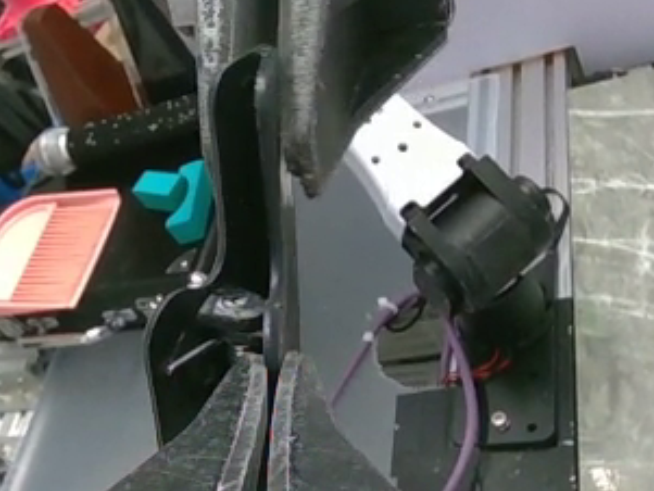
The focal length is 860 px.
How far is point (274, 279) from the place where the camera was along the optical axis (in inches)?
5.92

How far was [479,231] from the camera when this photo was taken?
1.678 feet

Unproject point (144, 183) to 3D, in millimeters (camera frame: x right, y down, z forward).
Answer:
(-170, -57, 794)

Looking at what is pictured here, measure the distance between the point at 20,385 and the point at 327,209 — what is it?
0.35 meters

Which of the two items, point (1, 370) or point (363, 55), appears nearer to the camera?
point (363, 55)

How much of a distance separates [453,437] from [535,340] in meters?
0.09

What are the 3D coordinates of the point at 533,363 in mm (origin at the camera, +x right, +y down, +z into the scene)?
(142, 82, 590)

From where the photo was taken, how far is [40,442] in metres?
0.77

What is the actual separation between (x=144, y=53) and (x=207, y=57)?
73.9 cm

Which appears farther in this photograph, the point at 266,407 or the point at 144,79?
the point at 144,79

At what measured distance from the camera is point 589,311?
60.6 centimetres

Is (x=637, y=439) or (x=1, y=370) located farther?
(x=1, y=370)

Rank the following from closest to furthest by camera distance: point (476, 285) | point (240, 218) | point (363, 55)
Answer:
point (240, 218) → point (363, 55) → point (476, 285)

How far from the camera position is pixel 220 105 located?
0.15m

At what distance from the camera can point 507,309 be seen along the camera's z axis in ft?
1.86

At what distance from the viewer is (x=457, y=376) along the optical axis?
0.61 m

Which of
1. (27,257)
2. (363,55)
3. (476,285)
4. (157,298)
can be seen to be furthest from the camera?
(27,257)

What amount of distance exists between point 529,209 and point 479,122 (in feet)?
0.94

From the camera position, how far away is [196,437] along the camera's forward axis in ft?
0.34

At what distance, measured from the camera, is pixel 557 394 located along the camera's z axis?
0.57 meters

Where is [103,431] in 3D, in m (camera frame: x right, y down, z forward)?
(-0.196, 0.162, 0.739)

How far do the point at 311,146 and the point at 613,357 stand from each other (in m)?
0.48

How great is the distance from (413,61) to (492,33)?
626mm
